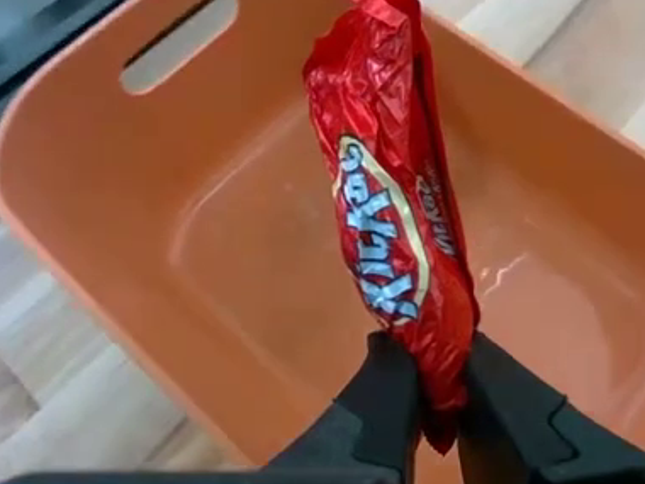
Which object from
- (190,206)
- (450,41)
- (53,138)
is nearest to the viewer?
(53,138)

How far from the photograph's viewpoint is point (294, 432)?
0.18 m

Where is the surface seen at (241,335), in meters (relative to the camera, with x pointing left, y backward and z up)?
(0.029, -0.202, -0.034)

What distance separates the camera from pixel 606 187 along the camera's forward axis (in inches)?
6.84

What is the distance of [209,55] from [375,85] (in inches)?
4.39

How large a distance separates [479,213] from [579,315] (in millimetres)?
52

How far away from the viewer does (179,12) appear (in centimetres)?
17.6

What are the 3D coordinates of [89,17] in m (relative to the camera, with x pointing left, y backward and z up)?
(0.100, -0.253, 0.097)

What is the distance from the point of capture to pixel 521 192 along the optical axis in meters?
0.20

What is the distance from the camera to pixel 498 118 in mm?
192

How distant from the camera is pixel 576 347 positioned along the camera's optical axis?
0.594ft

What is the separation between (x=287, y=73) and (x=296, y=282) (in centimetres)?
8.2

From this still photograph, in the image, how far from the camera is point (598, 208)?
7.17 inches

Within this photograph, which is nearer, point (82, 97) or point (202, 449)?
point (82, 97)

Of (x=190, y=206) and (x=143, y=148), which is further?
(x=190, y=206)

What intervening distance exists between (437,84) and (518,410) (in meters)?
0.16

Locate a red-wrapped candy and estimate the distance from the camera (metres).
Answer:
(403, 204), 0.095 metres

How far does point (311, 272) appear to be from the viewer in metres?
0.21
